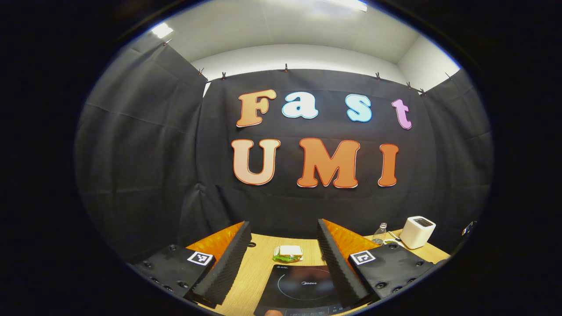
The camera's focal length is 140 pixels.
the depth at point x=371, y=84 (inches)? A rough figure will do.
about 29 inches
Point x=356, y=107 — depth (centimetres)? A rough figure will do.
about 75 centimetres
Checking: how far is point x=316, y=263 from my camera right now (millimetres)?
about 455 millimetres
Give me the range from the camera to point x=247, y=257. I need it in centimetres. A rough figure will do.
about 51 centimetres
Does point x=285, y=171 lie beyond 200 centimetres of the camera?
nope
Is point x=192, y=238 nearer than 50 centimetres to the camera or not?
nope
